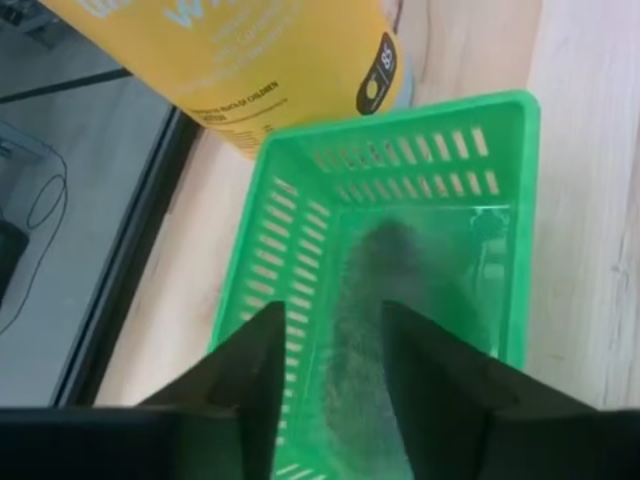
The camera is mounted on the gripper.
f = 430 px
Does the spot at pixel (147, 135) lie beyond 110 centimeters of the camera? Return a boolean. True
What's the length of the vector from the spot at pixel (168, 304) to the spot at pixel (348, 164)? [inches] About 6.2 inches apart.
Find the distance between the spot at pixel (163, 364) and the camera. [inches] Somewhere near 10.2 inches.
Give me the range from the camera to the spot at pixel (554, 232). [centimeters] I'd say 17.5 centimeters.
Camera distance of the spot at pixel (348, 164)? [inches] It's roughly 7.6 inches from the lens.
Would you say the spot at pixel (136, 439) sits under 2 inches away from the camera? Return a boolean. True
